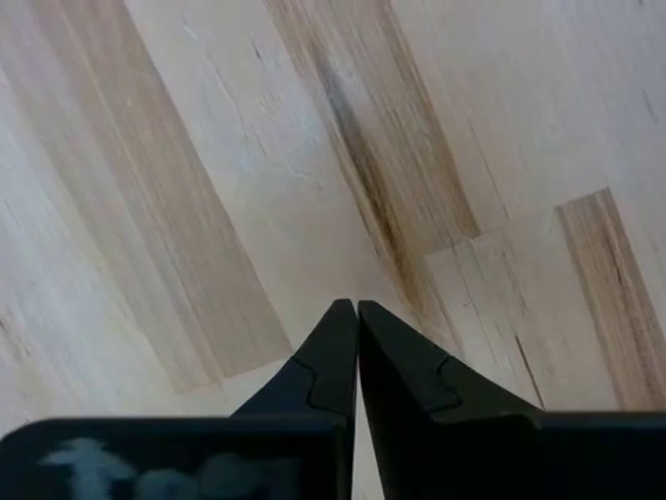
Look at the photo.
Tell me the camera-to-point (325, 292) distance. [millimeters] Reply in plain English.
I'd say 123 mm.
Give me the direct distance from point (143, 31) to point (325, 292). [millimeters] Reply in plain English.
I'd say 83 mm.
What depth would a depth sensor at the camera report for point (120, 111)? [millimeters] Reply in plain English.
I'd estimate 122 mm.
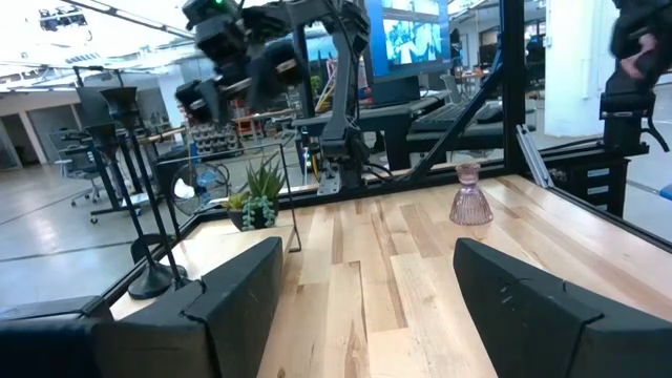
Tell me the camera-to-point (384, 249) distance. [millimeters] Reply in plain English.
I'd say 514 mm.
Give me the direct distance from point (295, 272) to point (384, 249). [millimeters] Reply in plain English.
I'd say 137 mm.
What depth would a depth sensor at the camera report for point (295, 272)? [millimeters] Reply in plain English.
I'd estimate 493 mm.
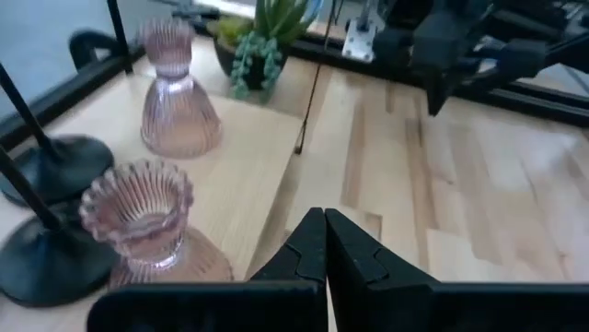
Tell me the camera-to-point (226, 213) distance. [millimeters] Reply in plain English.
I'd say 230 mm.
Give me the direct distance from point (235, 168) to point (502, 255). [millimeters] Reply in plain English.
I'd say 281 mm.
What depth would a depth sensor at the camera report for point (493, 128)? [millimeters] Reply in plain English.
I'd estimate 472 mm.
